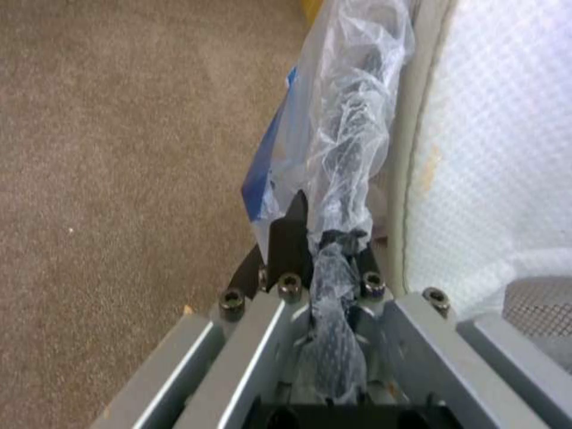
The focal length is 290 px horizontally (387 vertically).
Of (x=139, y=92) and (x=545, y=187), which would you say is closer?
(x=545, y=187)

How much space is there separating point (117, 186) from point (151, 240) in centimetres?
7.2

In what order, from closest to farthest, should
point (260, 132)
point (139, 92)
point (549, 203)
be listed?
point (549, 203) < point (139, 92) < point (260, 132)

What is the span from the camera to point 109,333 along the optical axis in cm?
32.5

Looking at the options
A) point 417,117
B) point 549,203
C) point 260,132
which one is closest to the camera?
point 417,117

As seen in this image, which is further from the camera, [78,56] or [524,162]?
[78,56]

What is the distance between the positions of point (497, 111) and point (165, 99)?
460mm

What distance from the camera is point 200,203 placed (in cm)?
42.5

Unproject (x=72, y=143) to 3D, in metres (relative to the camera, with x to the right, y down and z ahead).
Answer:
(-0.283, -0.072, 0.377)

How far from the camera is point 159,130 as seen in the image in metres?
0.436

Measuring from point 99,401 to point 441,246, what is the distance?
34.6 cm

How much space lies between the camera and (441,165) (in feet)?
0.356

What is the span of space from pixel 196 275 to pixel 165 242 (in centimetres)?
5.4

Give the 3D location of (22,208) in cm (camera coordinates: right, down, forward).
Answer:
(-30.6, -0.6, 32.9)

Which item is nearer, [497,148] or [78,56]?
[497,148]

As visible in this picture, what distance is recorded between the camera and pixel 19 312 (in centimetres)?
29.8

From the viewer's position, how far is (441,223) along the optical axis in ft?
0.397

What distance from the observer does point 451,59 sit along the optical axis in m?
0.091

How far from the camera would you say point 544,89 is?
0.330 ft

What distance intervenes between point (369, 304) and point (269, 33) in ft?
2.039

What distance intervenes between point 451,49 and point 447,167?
33mm

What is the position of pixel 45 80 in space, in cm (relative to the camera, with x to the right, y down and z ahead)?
(-33.0, -13.9, 38.9)

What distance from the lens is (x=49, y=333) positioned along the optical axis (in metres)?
0.303
